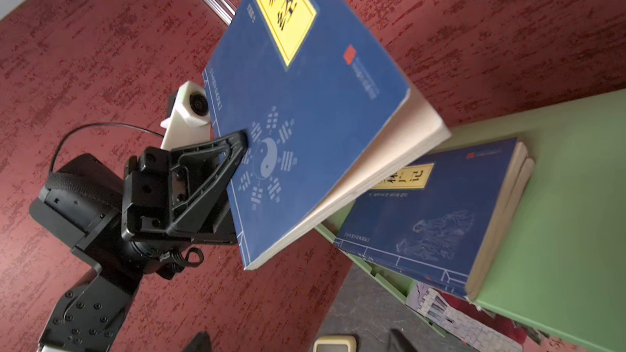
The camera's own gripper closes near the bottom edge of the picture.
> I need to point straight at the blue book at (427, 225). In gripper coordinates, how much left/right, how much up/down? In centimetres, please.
12.7 right / 4.7 down
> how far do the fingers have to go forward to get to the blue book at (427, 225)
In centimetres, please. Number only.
15.5
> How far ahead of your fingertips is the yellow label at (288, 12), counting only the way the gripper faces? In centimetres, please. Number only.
12.4
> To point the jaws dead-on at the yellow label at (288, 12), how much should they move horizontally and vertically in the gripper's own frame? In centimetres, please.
0.4 left / 11.0 up
